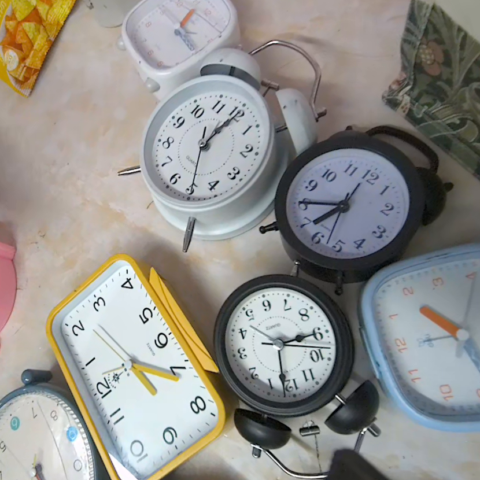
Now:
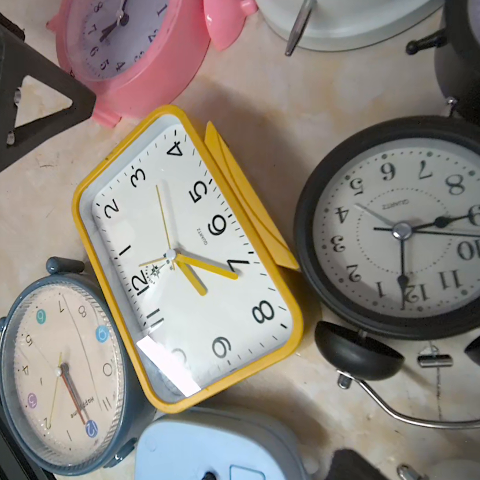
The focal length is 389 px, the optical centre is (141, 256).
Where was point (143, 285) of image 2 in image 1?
[106, 390]
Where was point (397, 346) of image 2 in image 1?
[286, 422]
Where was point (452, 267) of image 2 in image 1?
[309, 367]
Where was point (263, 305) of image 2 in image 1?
[197, 399]
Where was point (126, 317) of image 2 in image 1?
[94, 417]
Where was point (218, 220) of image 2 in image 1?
[161, 336]
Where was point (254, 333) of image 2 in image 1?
[192, 422]
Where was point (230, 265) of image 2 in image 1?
[172, 370]
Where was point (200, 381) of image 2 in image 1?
[155, 465]
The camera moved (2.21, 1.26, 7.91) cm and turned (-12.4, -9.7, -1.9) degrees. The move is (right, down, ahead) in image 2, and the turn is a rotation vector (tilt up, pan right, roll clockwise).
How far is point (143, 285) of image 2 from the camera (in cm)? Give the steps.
In image 1: (106, 390)
Lens distortion: small, but non-square pixels can throw off triangulation
Depth by eye ≈ 24.0 cm
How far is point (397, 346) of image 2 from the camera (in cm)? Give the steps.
In image 1: (286, 422)
Lens distortion: small, but non-square pixels can throw off triangulation
Depth by eye ≈ 18.8 cm
